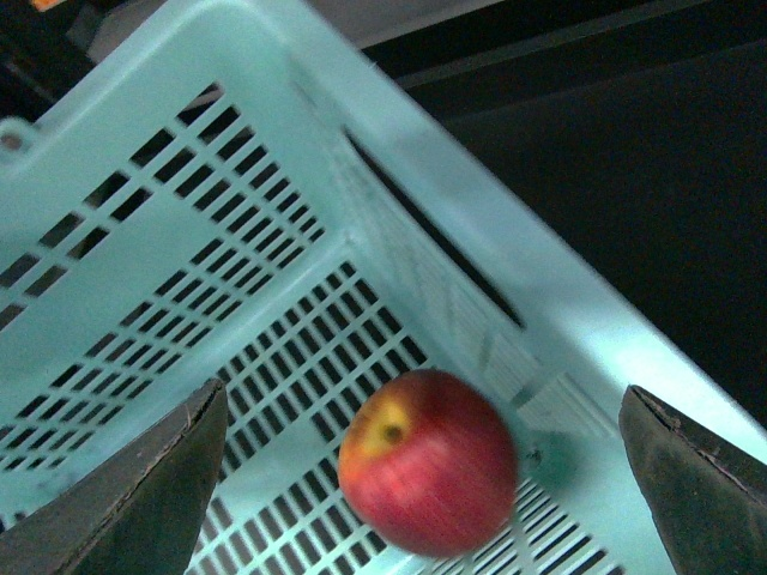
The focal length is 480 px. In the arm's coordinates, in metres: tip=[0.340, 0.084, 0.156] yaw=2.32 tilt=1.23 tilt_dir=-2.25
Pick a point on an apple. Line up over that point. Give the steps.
Apple: pixel (427, 460)
Where the gripper would land: (532, 551)
Offset right in the picture ≈ -0.028 m
Offset up in the picture ≈ 0.024 m
Picture right, in the arm's axes = (cos(yaw), sin(yaw)) = (cos(2.32), sin(2.32)) = (-0.681, 0.732)
Picture up, in the arm's axes = (-sin(yaw), cos(yaw)) = (-0.732, -0.681)
Move = offset right × picture right + offset up × picture up = -0.028 × (-0.681, 0.732) + 0.024 × (-0.732, -0.681) = (0.002, -0.037) m
Target = tip + move = (0.340, 0.084) + (0.002, -0.037) = (0.342, 0.047) m
Distance to move = √(0.002² + (-0.037)²) = 0.037 m
Lined up already (within 0.02 m)? 0.037 ≥ 0.02, so no
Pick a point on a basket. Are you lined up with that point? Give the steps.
Basket: pixel (235, 209)
Where the gripper would land: (532, 551)
Offset right in the picture ≈ -0.126 m
Offset up in the picture ≈ 0.171 m
Picture right, in the arm's axes = (cos(yaw), sin(yaw)) = (cos(2.32), sin(2.32)) = (-0.681, 0.732)
Picture up, in the arm's axes = (-sin(yaw), cos(yaw)) = (-0.732, -0.681)
Move = offset right × picture right + offset up × picture up = -0.126 × (-0.681, 0.732) + 0.171 × (-0.732, -0.681) = (-0.039, -0.209) m
Target = tip + move = (0.340, 0.084) + (-0.039, -0.209) = (0.301, -0.125) m
Distance to move = √((-0.039)² + (-0.209)²) = 0.213 m
Lined up (within 0.02 m)? 0.213 ≥ 0.02, so no
